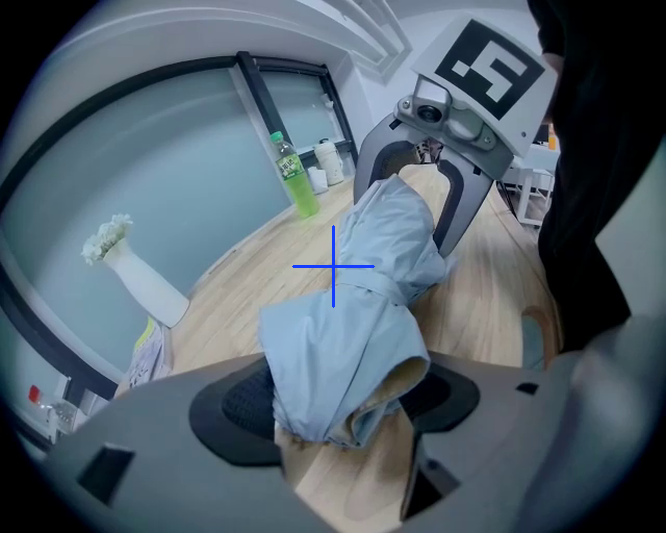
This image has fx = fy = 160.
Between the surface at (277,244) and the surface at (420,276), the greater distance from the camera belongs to the surface at (277,244).
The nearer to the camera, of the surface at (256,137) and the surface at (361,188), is the surface at (361,188).
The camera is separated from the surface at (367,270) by twelve centimetres.
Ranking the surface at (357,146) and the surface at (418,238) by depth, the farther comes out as the surface at (357,146).
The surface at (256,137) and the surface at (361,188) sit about one hundred ten centimetres from each other.
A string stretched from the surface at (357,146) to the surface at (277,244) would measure one hundred sixty-three centimetres.
